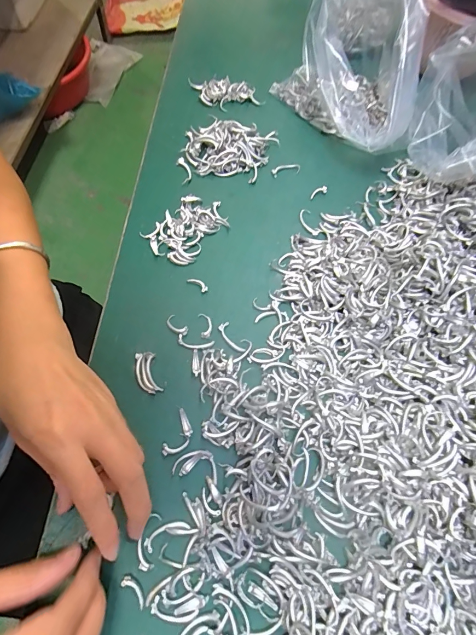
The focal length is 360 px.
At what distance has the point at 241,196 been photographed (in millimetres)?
368

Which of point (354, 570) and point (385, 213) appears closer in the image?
point (354, 570)

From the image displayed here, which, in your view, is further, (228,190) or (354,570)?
(228,190)

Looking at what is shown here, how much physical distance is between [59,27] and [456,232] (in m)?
1.602

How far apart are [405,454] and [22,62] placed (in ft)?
5.361

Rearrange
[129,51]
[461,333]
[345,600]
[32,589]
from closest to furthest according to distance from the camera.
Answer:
[32,589], [345,600], [461,333], [129,51]

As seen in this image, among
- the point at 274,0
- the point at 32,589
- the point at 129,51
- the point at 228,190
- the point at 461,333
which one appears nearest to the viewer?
the point at 32,589

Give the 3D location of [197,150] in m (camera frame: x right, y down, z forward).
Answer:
(-0.045, -0.182, 0.374)

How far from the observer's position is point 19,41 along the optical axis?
1173mm

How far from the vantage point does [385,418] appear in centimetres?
28.4

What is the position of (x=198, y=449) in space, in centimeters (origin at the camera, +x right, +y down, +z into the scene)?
(-3.0, 9.5, 27.2)

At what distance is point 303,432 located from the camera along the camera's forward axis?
0.929ft

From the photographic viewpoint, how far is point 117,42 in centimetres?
146.0

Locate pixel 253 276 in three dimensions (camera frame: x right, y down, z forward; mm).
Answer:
(13, -39, 330)

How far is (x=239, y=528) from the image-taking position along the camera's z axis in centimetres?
25.4

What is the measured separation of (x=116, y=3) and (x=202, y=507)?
219.1cm

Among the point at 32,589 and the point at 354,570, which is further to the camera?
the point at 354,570

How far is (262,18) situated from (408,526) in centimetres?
68.8

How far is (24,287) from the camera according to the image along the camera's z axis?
0.265m

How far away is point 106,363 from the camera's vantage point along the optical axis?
28.8 cm

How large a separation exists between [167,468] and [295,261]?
203 millimetres

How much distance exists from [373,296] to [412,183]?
0.157 meters

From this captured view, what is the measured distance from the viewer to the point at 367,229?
36.5 cm
